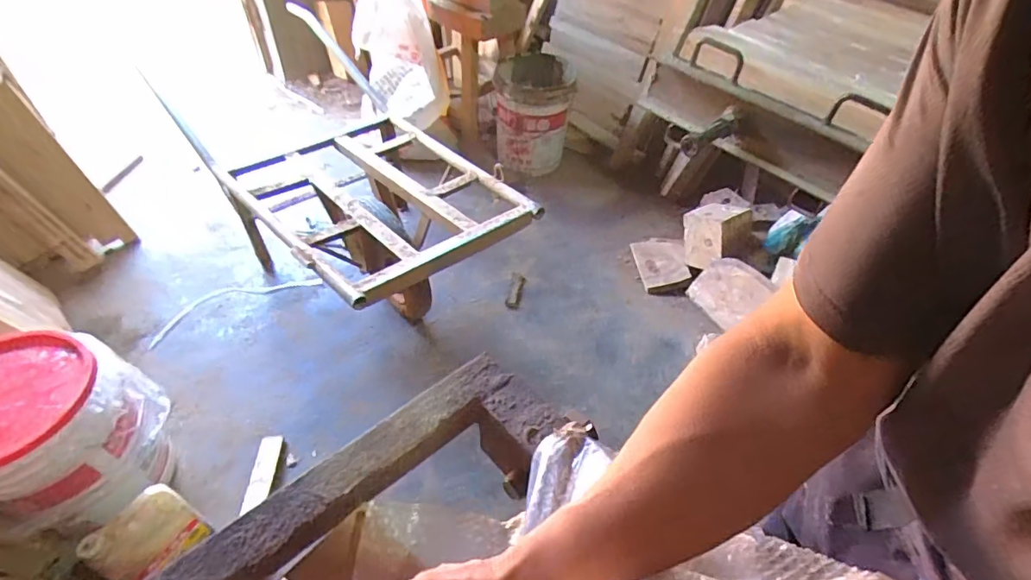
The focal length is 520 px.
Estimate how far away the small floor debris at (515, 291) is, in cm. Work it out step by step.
Endpoints: (520, 273), (511, 309)
Actual span ≈ 11.9 cm
Span in the image = √((520 − 511)² + (309 − 273)²) = 37 px
Distance from the camera = focal length × actual span ÷ span in the image = 520 × 11.9 ÷ 37 = 167.2 cm
